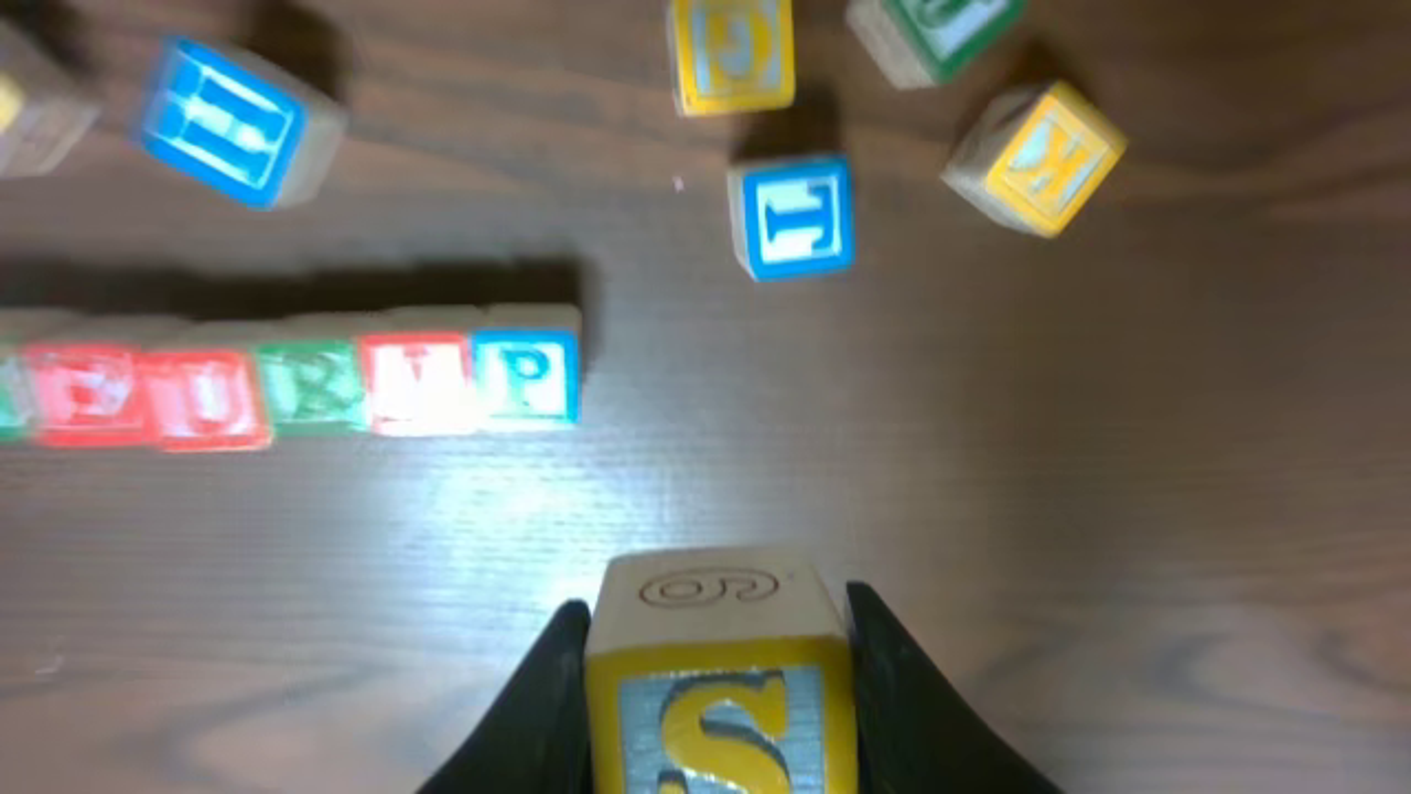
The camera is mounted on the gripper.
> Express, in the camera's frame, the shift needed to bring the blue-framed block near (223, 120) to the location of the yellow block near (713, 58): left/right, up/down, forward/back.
right by 12.4cm, then up by 1.8cm, then forward by 0.7cm
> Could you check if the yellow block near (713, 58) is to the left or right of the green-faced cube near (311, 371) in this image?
right
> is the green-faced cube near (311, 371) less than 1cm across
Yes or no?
no
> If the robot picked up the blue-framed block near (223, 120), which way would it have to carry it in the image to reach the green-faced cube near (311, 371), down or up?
down
